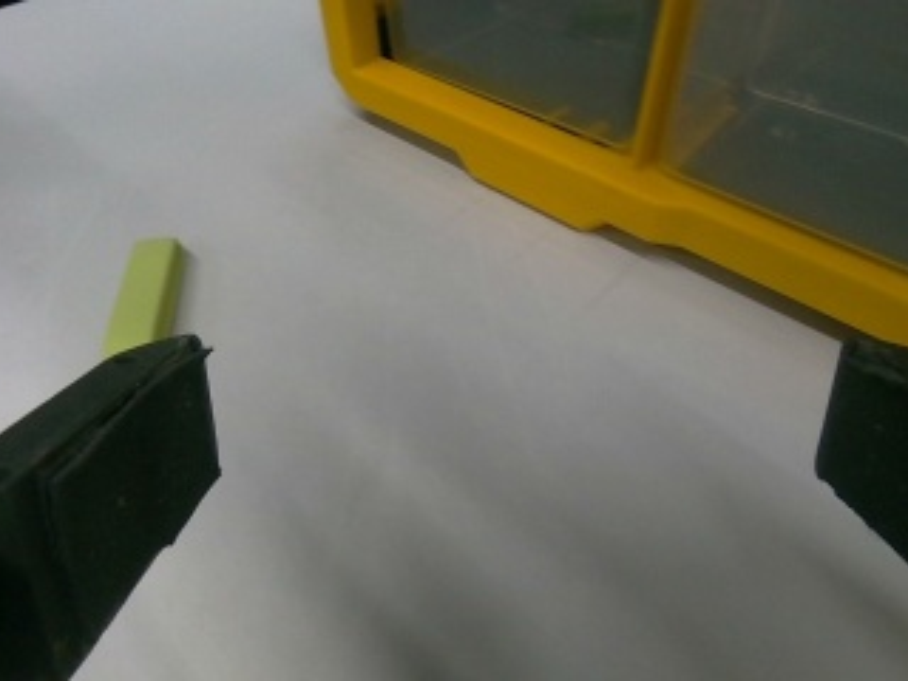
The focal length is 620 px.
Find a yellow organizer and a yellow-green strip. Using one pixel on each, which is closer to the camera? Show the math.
Yellow organizer: at (818, 140), depth ≈ 15.2 cm
Yellow-green strip: at (148, 290), depth ≈ 18.1 cm
Depths: 15.2 < 18.1
Answer: yellow organizer
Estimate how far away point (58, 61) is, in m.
0.304
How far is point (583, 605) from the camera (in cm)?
13.0
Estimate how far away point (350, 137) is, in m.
0.252
